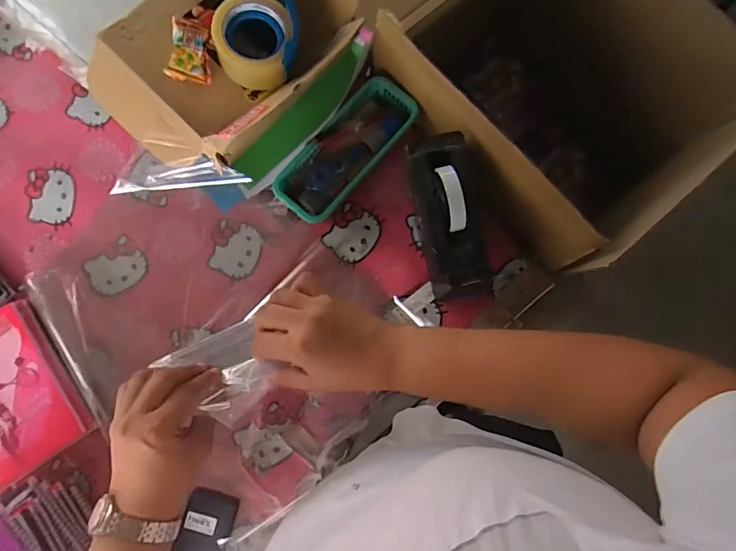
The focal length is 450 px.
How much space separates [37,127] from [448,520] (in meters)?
0.761

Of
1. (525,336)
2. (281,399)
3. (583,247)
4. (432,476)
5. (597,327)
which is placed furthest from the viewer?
(597,327)

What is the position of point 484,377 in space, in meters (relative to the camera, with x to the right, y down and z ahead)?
(0.091, 0.080, 0.350)

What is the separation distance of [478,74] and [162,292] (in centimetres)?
67.0

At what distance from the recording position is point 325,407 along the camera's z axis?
609mm

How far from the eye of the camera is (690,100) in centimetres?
66.3

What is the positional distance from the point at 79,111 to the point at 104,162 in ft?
0.301

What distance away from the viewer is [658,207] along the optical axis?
53.8 centimetres

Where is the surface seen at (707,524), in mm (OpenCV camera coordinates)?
(150, 111, 196)

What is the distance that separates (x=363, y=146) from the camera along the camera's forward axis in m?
0.630

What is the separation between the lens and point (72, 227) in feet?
2.134

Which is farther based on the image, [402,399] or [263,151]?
[263,151]

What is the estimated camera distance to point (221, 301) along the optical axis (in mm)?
633

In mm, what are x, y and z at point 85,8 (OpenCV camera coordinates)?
(-386, -366, 626)

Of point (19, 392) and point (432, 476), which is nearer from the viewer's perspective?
point (432, 476)

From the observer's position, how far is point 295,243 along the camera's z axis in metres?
0.643

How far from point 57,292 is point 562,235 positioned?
668mm

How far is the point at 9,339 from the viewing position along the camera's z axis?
585mm

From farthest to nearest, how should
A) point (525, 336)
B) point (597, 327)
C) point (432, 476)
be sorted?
point (597, 327) → point (525, 336) → point (432, 476)

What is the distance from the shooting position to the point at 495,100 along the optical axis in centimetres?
84.2

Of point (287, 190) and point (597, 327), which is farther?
point (597, 327)

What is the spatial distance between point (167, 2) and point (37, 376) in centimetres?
50.8

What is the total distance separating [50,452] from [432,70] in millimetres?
684
